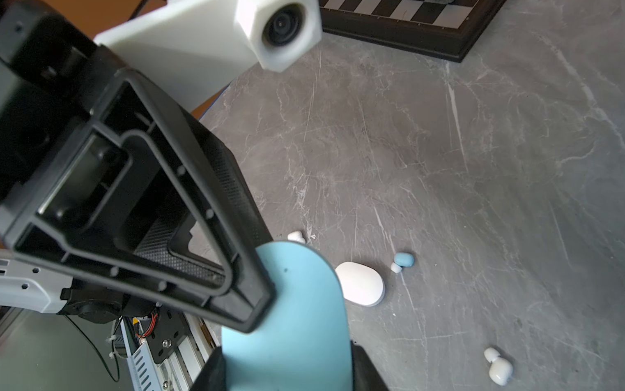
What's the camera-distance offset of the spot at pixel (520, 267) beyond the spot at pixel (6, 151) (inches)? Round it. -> 9 inches
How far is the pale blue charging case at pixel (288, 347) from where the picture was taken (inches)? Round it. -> 3 inches
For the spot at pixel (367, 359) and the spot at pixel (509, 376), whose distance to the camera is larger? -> the spot at pixel (509, 376)
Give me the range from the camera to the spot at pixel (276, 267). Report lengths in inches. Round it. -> 3 inches
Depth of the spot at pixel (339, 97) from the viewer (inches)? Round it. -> 19 inches
